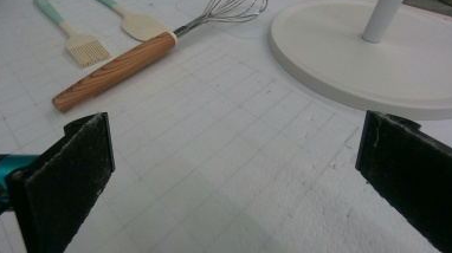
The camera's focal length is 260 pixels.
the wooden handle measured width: 1.9 cm.
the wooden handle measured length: 12.1 cm.
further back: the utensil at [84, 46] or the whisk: The whisk.
